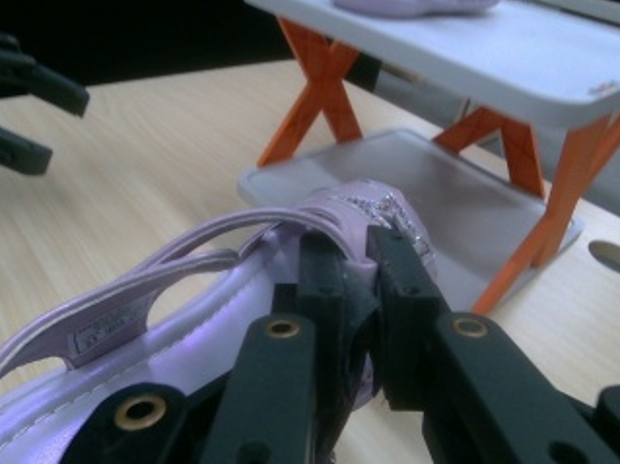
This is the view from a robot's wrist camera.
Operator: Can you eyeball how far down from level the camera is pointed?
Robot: 39°
